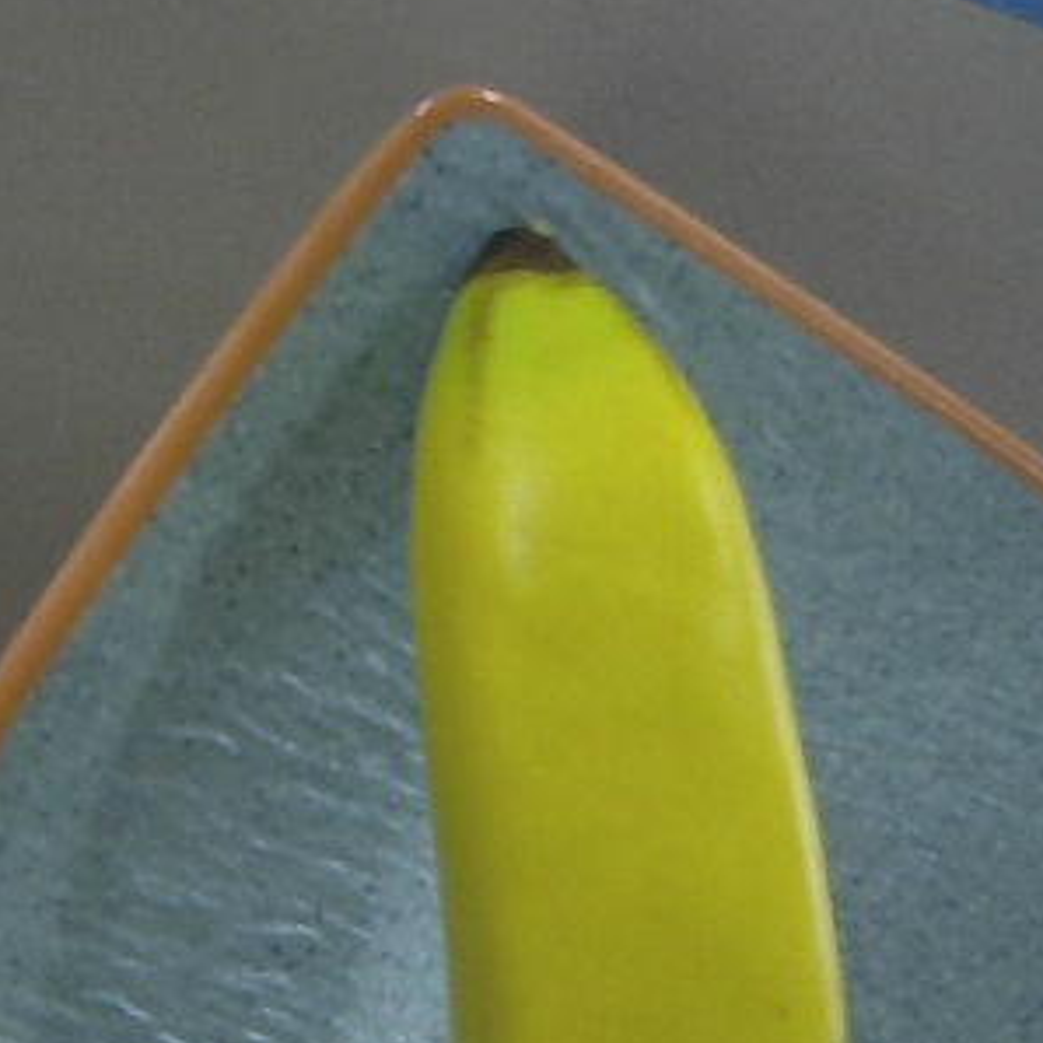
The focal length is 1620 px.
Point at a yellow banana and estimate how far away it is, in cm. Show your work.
Position in the image: (645, 1002)
Opposite edges: (428, 730), (788, 711)
Size in the image = sqrt((788 - 428)^2 + (730 - 711)^2) = 361 px
Actual size: about 3.5 cm
Distance = focal length * actual size / size in the image = 1620 * 3.5 / 361 = 15.7 cm
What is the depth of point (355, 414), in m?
0.17
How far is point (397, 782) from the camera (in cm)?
18.9
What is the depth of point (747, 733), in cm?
15.3
